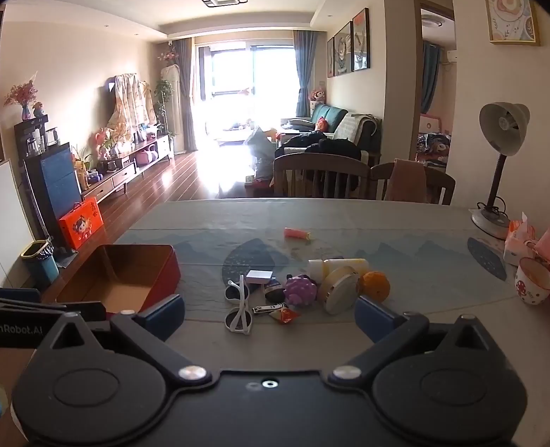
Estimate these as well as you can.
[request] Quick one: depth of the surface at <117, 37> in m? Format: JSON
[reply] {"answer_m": 2.49}
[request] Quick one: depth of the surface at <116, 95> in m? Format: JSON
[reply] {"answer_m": 2.70}
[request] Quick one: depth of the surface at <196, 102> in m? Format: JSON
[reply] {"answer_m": 4.38}
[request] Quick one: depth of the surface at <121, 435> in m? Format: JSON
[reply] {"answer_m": 0.03}
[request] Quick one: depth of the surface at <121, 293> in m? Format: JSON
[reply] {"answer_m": 0.41}
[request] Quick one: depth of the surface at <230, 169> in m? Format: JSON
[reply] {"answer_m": 3.54}
